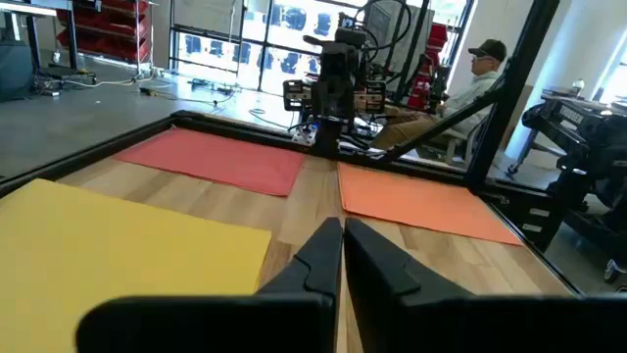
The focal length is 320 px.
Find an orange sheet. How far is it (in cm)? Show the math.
Pixel: (412, 201)
Endpoints: (340, 187), (498, 219)
Apparent size = √((498 − 340)² + (219 − 187)²) = 161 px
Real size ≈ 30.7 cm
Distance = focal length × real size ÷ apparent size = 320 × 30.7 ÷ 161 = 61.0 cm
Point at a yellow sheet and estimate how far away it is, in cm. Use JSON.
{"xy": [96, 248], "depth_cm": 32.7}
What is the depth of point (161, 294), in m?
0.289
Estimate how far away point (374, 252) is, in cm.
7.8
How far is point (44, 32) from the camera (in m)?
3.571
